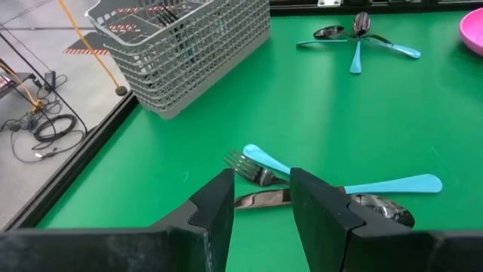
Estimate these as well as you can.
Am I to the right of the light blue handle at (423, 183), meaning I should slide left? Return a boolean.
False
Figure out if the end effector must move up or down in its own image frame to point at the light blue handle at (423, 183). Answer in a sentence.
To be aimed dead at the light blue handle at (423, 183), I should move in my camera view down.
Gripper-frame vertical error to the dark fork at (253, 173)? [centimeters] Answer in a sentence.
The TCP, moving up or down in the gripper's frame to center on the dark fork at (253, 173), needs to go 8.9 cm down.
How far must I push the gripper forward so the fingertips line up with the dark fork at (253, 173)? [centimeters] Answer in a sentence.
Along the gripper's pointing direction, the dark fork at (253, 173) lies ahead of the fingertips by 17.5 cm.
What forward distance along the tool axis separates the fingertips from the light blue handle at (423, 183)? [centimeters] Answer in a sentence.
The fingertips would draw even with the light blue handle at (423, 183) after a forward move of 13.2 cm.
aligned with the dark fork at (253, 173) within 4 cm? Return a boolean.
False
